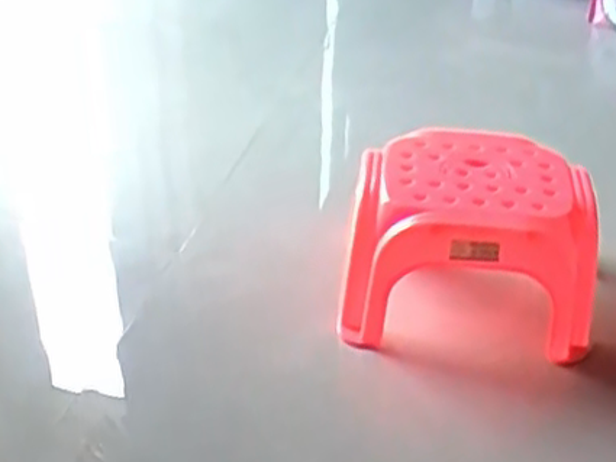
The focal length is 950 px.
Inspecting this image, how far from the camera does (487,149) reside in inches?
47.69

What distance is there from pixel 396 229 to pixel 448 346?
0.183m

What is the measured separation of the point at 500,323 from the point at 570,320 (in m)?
0.084

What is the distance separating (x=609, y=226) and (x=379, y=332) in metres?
0.767

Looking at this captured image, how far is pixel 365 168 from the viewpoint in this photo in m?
1.242

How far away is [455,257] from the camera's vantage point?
42.81 inches

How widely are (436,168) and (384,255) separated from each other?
13.2 cm

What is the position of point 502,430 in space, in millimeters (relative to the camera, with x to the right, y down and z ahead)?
(257, 265, 1254)

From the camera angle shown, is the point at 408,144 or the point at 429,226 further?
the point at 408,144

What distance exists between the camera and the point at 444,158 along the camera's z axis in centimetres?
118.5

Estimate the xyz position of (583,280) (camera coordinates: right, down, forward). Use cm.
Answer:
(32.7, 5.9, 111.8)

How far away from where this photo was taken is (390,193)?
1.131m

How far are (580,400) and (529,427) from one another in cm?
8.9

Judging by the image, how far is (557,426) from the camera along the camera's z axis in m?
1.173

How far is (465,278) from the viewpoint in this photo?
3.628 ft

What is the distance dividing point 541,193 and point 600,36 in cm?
100.9

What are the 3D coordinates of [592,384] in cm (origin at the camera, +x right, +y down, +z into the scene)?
(34.5, 18.6, 114.2)

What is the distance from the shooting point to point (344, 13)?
2158 millimetres

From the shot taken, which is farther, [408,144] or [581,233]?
[408,144]

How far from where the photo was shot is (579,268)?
3.633 ft
